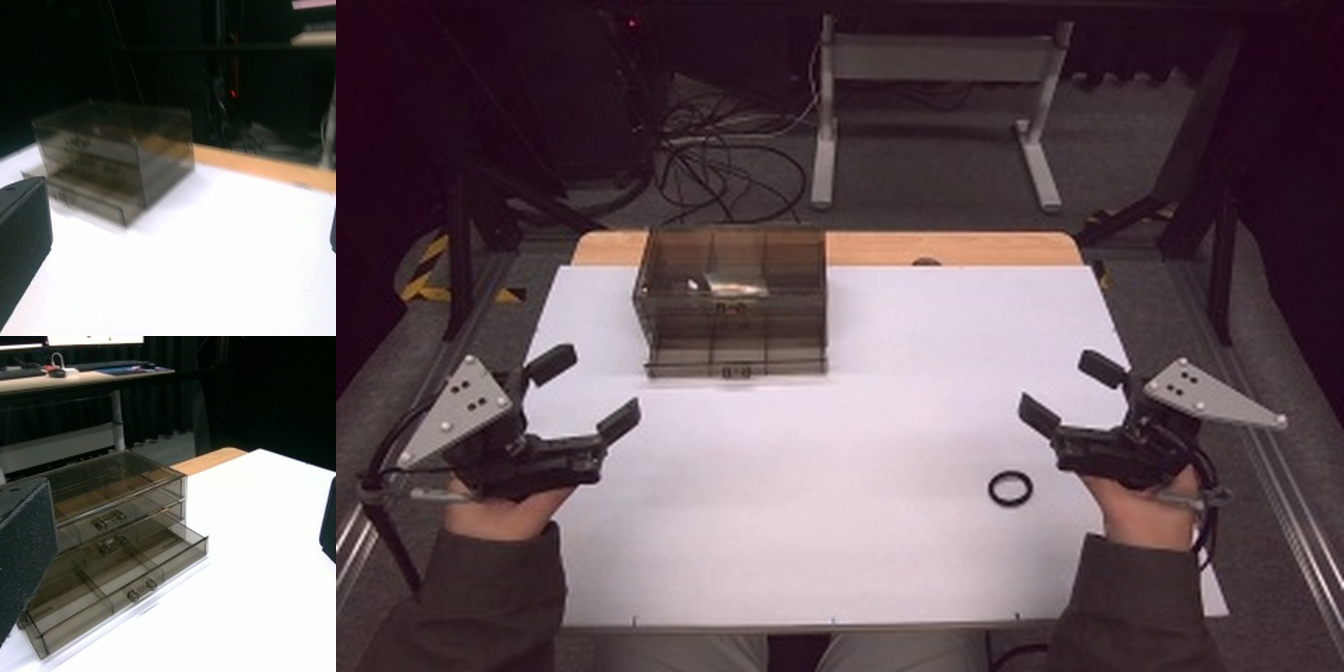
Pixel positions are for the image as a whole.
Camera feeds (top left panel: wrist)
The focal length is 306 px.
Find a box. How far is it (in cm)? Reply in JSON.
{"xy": [115, 157], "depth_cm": 41.9}
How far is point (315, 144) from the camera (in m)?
1.781
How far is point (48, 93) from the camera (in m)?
1.199
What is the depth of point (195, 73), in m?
1.642
